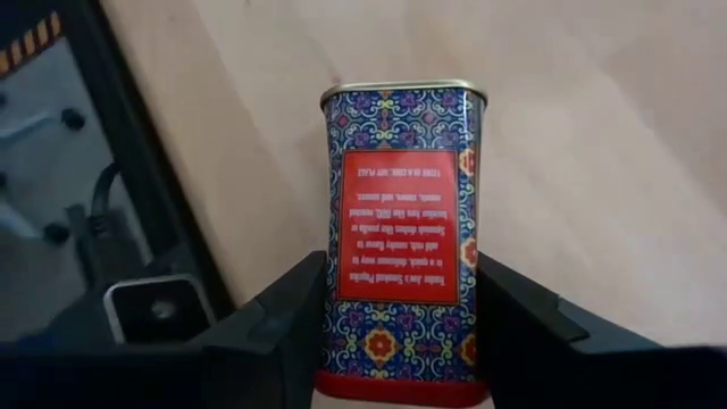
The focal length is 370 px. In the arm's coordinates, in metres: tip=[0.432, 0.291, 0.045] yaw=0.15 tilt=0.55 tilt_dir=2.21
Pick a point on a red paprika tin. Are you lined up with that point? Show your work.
Red paprika tin: pixel (400, 352)
Where the gripper would land: (396, 268)
Gap right in the picture ≈ 0.004 m
Gap up in the picture ≈ -0.019 m
Picture right, in the arm's axes = (cos(yaw), sin(yaw)) = (cos(0.15), sin(0.15)) = (0.989, 0.149)
Picture up, in the arm's axes = (-sin(yaw), cos(yaw)) = (-0.149, 0.989)
Move = gap right × picture right + gap up × picture up = 0.004 × (0.989, 0.149) + (-0.019) × (-0.149, 0.989) = (0.007, -0.018) m
Target = tip + move = (0.432, 0.291) + (0.007, -0.018) = (0.439, 0.273) m
Length of the move = √(0.007² + (-0.018)²) = 0.019 m
Lined up (within 0.02 m)? 0.019 < 0.02, so yes
